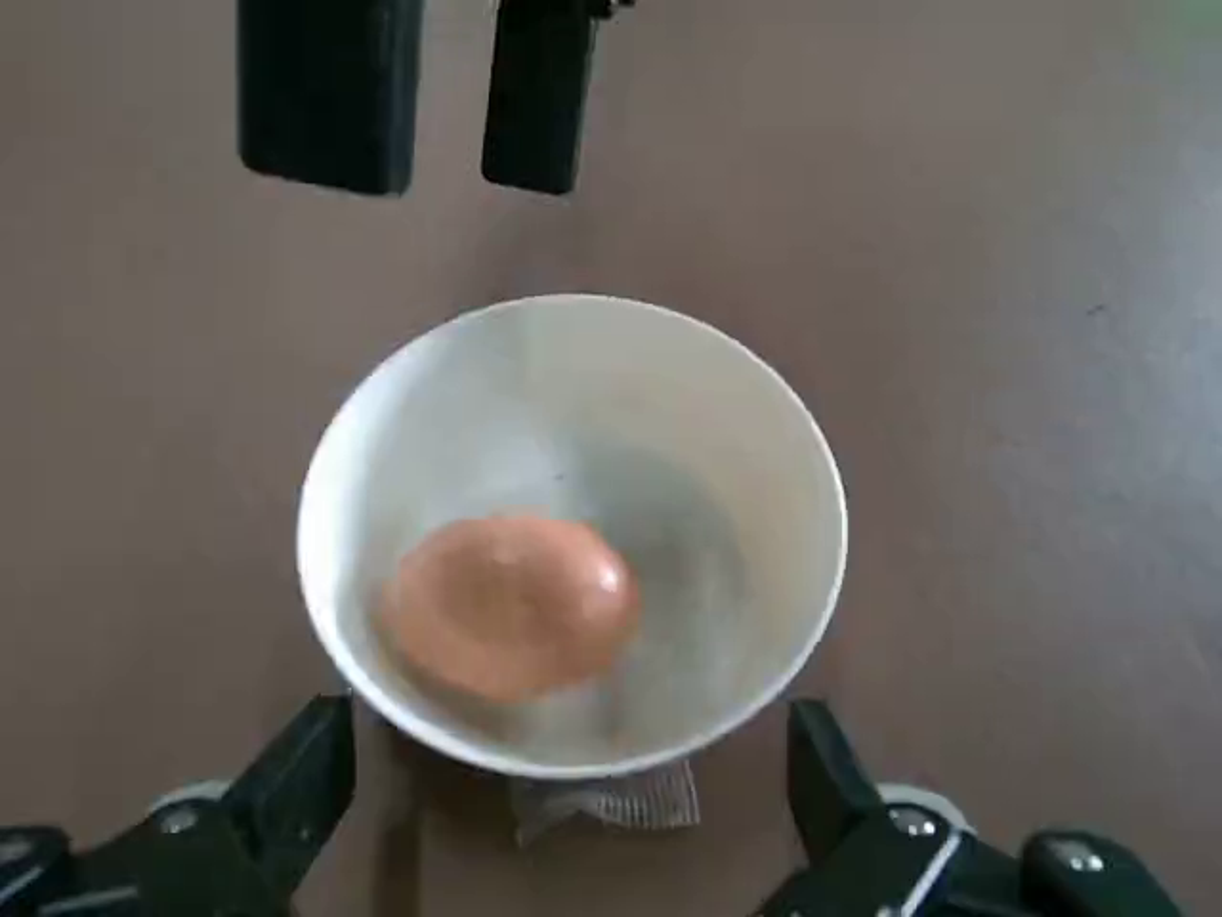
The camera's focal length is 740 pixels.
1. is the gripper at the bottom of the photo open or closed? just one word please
open
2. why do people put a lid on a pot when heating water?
a lid keeps the heat in, so the water boils faster.
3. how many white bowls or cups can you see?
just one
4. What's the end-to-end length of the egg at x=508, y=600, in millimetres? Roughly is fine.
Approximately 60 mm.
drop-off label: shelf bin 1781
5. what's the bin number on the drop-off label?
bin 1781
6. Checking: how far is the egg at x=508, y=600 from my camera right now, in millimetres? Roughly is fine.
Approximately 163 mm.
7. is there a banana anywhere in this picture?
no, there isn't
